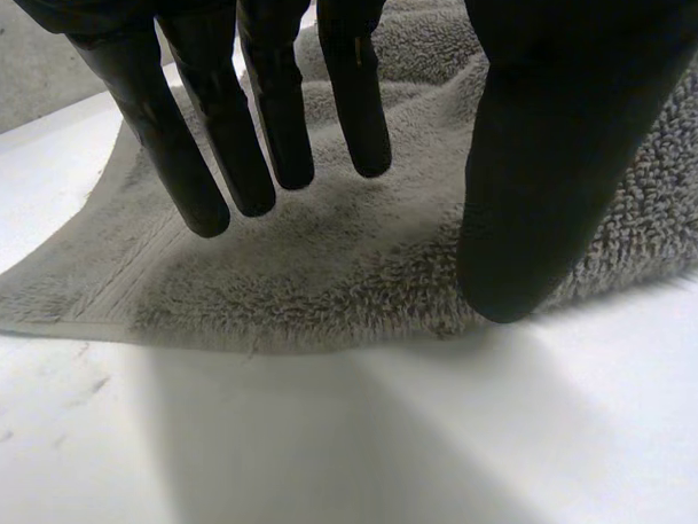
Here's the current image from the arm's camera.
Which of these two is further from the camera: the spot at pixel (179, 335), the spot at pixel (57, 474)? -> spot at pixel (179, 335)
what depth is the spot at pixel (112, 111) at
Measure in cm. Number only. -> 50.2
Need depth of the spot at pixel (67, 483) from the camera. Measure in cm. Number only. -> 11.7
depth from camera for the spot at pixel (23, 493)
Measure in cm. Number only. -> 11.7
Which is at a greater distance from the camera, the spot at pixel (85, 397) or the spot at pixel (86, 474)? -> spot at pixel (85, 397)
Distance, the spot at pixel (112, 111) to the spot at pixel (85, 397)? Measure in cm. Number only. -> 45.9
